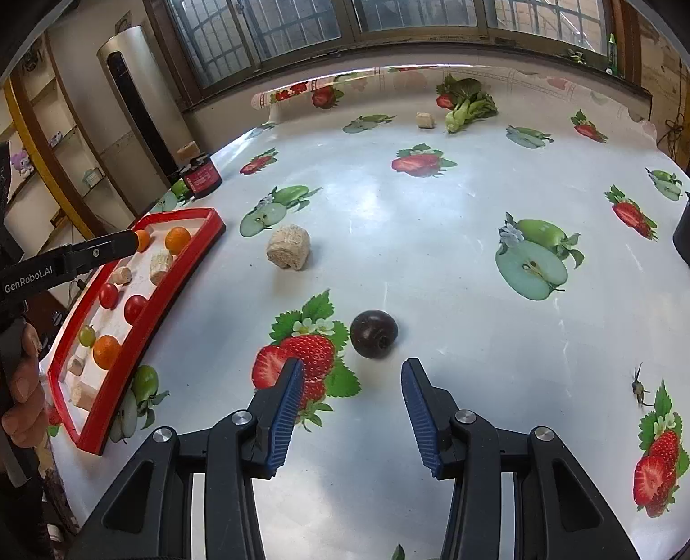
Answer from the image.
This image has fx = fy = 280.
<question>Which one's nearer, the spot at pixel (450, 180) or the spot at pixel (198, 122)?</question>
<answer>spot at pixel (450, 180)</answer>
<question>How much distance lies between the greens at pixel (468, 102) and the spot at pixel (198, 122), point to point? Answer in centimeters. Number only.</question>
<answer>204.4</answer>
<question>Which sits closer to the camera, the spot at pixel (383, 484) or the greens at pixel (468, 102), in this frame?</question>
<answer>spot at pixel (383, 484)</answer>
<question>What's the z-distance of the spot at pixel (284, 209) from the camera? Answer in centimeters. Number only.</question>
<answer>29.1</answer>
